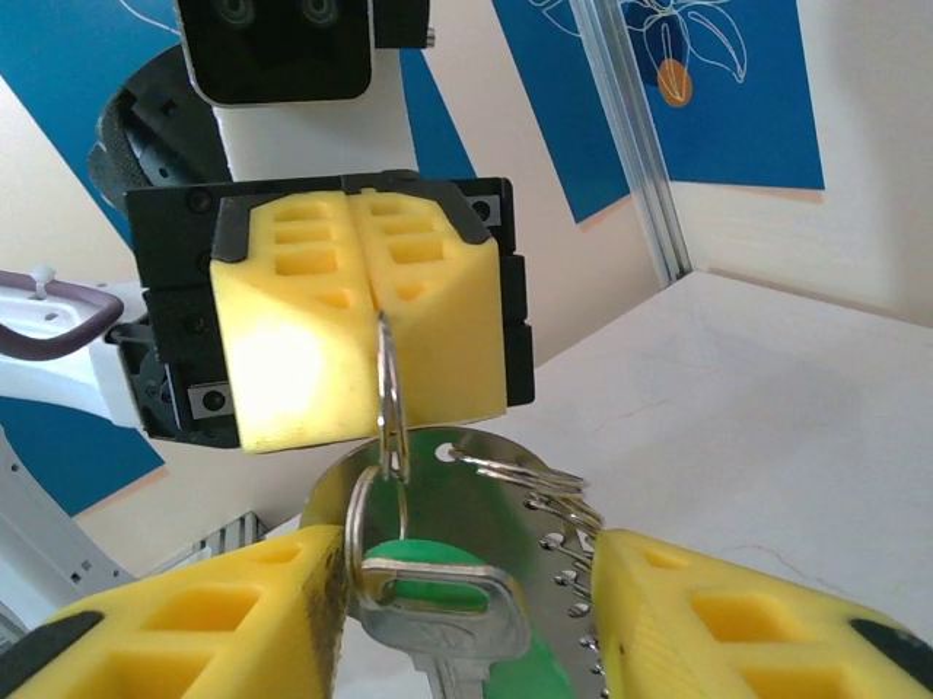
**Question:** How far up or down in the gripper frame must the TCP shift to be aligned with the silver key? Reply in plain English.
**Answer:** Shift 17 mm down to line up.

**Question:** The gripper needs to line up with the silver key; what side-to-side move does that take? Reply in plain English.
**Answer:** From here, 3 mm left.

